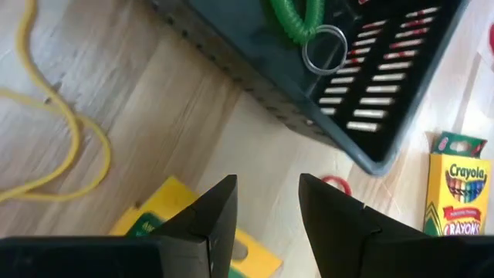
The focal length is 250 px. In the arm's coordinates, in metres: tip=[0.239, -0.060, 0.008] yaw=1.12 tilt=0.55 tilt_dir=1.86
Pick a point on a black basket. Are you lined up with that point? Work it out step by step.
Black basket: at (350, 108)
Where the gripper would land: (250, 178)
Gap right in the picture ≈ 0.037 m
Gap up in the picture ≈ 0.034 m
Picture right, in the arm's axes = (cos(yaw), sin(yaw)) = (cos(1.12), sin(1.12)) = (0.436, 0.900)
Picture up, in the arm's axes = (-sin(yaw), cos(yaw)) = (-0.900, 0.436)
Move = gap right * picture right + gap up * picture up = 0.037 * (0.436, 0.900) + 0.034 * (-0.900, 0.436) = (-0.014, 0.048) m
New position = tip + move = (0.239, -0.060) + (-0.014, 0.048) = (0.225, -0.012) m
Length of the move = sqrt((-0.014)^2 + 0.048^2) = 0.050 m
Lined up (within 0.02 m)? 0.050 >= 0.02, so no
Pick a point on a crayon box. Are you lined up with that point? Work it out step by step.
Crayon box: at (458, 170)
Where the gripper would land: (250, 178)
Gap right in the picture ≈ 0.175 m
Gap up in the picture ≈ -0.003 m
Picture right, in the arm's axes = (cos(yaw), sin(yaw)) = (cos(1.12), sin(1.12)) = (0.436, 0.900)
Picture up, in the arm's axes = (-sin(yaw), cos(yaw)) = (-0.900, 0.436)
Move = gap right * picture right + gap up * picture up = 0.175 * (0.436, 0.900) + (-0.003) * (-0.900, 0.436) = (0.079, 0.156) m
New position = tip + move = (0.239, -0.060) + (0.079, 0.156) = (0.318, 0.096) m
Length of the move = sqrt(0.079^2 + 0.156^2) = 0.175 m
Lined up (within 0.02 m)? 0.175 >= 0.02, so no
